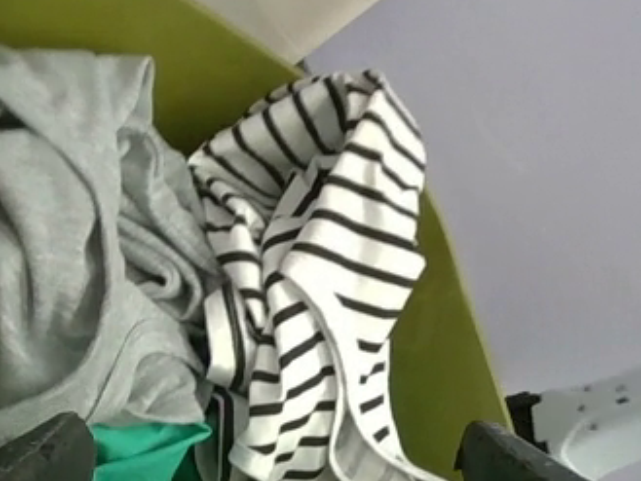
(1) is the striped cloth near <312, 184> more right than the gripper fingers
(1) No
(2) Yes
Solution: 2
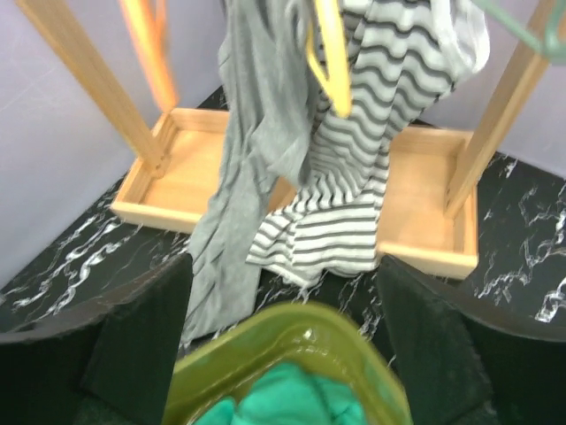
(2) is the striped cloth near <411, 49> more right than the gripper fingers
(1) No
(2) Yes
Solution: 2
